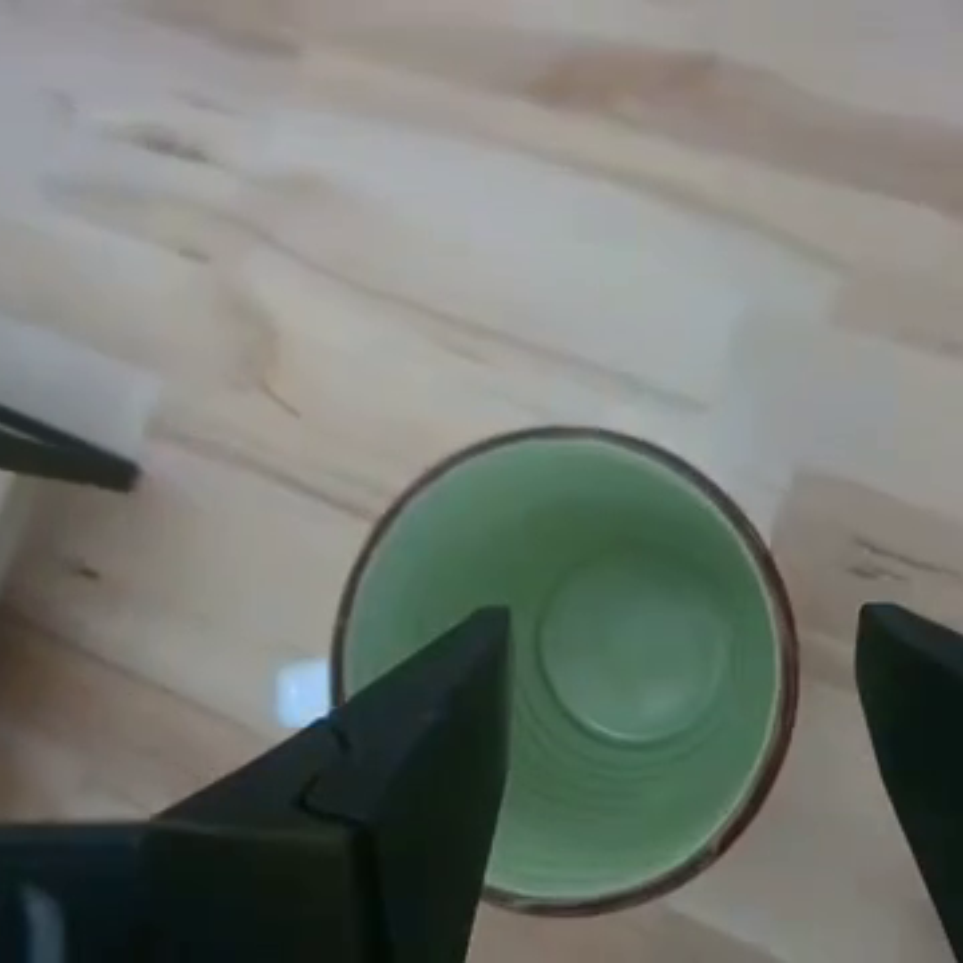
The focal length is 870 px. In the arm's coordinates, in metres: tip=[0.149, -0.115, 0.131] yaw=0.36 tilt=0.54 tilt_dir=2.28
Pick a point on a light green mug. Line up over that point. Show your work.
Light green mug: at (680, 710)
Spot straight below the gripper: (740, 622)
Error right in the picture ≈ -0.017 m
Error up in the picture ≈ -0.026 m
Picture right, in the arm's axes = (cos(yaw), sin(yaw)) = (cos(0.36), sin(0.36)) = (0.936, 0.352)
Picture up, in the arm's axes = (-sin(yaw), cos(yaw)) = (-0.352, 0.936)
Move = error right × picture right + error up × picture up = -0.017 × (0.936, 0.352) + (-0.026) × (-0.352, 0.936) = (-0.007, -0.030) m
Goal = tip + move = (0.149, -0.115) + (-0.007, -0.030) = (0.142, -0.145) m
Length of the move = √((-0.007)² + (-0.030)²) = 0.031 m
Lined up already (within 0.02 m)? 0.031 ≥ 0.02, so no
